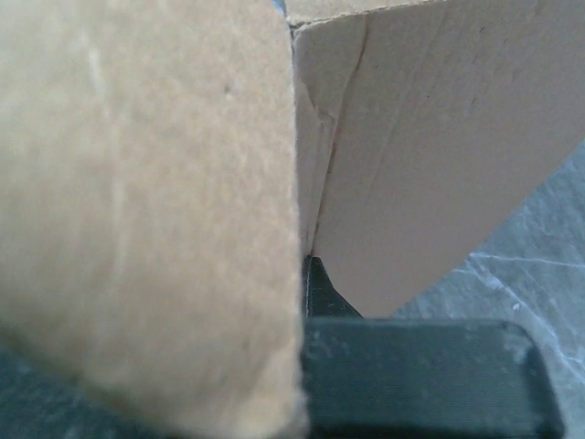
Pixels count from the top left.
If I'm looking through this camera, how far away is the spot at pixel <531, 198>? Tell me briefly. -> About 42.5 cm from the camera.
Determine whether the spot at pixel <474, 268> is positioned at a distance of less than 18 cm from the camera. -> no
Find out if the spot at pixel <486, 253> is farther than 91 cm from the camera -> no
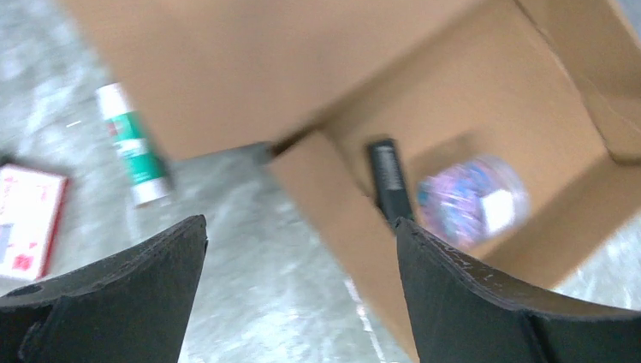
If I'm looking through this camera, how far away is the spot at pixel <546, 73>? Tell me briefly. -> About 31.7 cm from the camera.
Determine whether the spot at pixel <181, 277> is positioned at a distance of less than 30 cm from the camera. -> yes
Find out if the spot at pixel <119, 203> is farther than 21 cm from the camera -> yes
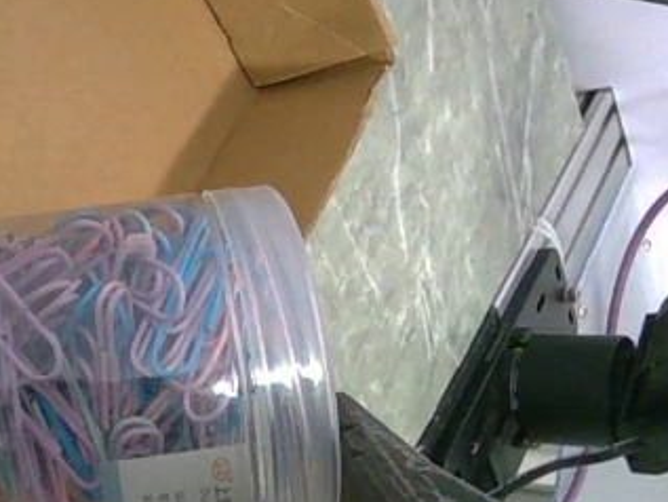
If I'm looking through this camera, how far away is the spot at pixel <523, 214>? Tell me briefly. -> About 59.6 cm from the camera.
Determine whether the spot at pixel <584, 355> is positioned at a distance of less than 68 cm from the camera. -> yes
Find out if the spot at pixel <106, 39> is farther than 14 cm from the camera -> yes
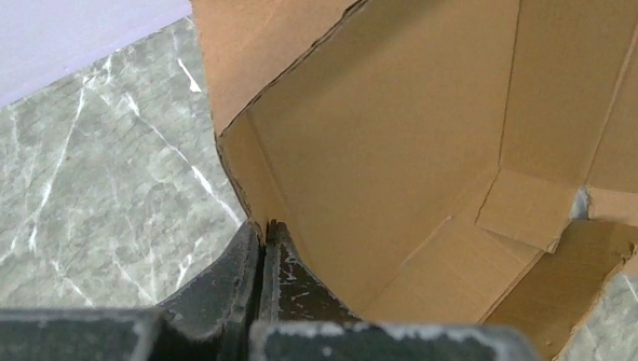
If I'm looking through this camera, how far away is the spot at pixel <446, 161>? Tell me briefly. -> About 28.5 cm from the camera.
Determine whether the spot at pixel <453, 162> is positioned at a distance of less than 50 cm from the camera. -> yes
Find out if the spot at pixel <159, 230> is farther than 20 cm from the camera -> yes
